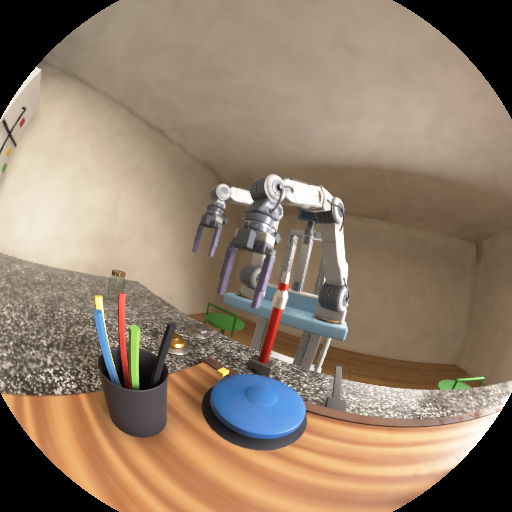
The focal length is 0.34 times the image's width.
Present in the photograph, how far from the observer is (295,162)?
235.3 centimetres

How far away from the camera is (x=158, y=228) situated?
97.39 inches

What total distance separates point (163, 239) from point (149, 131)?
179.6 centimetres

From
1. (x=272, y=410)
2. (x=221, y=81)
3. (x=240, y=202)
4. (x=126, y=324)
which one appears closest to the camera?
(x=272, y=410)

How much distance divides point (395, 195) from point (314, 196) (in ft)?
9.445

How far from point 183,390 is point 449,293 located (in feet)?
15.920

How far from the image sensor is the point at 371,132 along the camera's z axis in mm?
1279

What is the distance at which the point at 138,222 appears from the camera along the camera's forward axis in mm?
2141

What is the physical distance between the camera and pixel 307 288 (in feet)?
12.217

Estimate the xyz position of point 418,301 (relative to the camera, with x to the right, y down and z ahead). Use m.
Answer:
(3.462, 0.969, 2.494)

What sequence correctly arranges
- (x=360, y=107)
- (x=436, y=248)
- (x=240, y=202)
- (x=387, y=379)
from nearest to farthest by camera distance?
(x=240, y=202), (x=360, y=107), (x=387, y=379), (x=436, y=248)

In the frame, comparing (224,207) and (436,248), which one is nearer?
(224,207)

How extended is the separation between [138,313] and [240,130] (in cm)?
233.1

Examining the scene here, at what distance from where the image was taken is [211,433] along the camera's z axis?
0.153 metres

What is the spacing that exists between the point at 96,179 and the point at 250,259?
3.782 m

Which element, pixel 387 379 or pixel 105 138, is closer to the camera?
pixel 105 138

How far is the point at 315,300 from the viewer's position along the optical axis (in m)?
0.753

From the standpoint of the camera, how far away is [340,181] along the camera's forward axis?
96.72 inches

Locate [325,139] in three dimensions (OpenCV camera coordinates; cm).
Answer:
(84.6, -141.9, 168.6)

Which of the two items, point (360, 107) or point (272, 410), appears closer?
point (272, 410)

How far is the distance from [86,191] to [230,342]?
2431 mm

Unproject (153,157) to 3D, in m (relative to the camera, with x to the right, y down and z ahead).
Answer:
(-1.571, -1.510, 2.064)

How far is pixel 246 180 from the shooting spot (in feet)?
10.887
